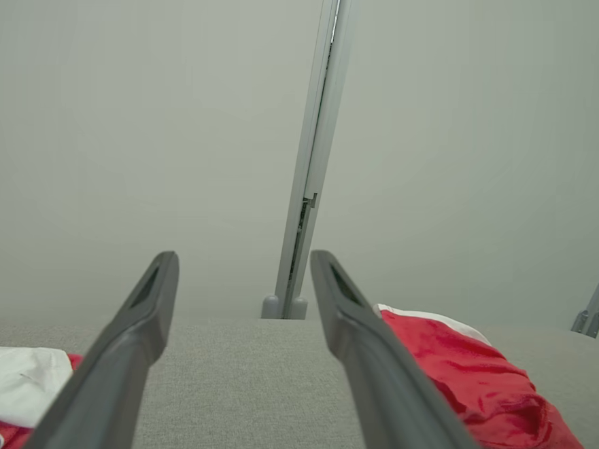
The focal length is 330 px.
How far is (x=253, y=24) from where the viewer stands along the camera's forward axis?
608 mm

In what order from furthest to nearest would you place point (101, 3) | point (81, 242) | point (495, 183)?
point (495, 183), point (81, 242), point (101, 3)

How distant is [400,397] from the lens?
65mm

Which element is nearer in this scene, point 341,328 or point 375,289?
point 341,328

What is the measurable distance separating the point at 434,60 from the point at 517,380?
634 millimetres

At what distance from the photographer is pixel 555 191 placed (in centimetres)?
92.5

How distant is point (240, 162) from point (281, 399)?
1.569ft

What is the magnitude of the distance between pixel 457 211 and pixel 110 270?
0.81m

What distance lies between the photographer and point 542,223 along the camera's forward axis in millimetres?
943

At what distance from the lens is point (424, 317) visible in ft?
1.30

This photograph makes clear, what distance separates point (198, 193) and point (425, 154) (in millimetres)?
514

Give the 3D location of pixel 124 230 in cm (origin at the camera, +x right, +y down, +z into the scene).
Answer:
(-36.1, 1.4, 64.9)

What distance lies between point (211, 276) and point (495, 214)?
0.71 meters

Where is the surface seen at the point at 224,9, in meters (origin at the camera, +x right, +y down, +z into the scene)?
(-0.137, -0.397, 0.585)

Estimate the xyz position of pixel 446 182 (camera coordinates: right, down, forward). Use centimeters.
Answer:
(34.0, -9.9, 83.0)

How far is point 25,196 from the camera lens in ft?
1.88

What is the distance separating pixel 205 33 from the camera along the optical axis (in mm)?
588

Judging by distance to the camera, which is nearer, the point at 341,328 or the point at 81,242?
the point at 341,328

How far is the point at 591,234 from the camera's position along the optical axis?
1.00 m

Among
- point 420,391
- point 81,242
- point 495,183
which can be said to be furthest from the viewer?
point 495,183

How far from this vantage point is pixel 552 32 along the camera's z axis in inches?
31.10

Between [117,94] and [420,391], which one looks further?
[117,94]

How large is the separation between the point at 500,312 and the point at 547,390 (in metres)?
0.62
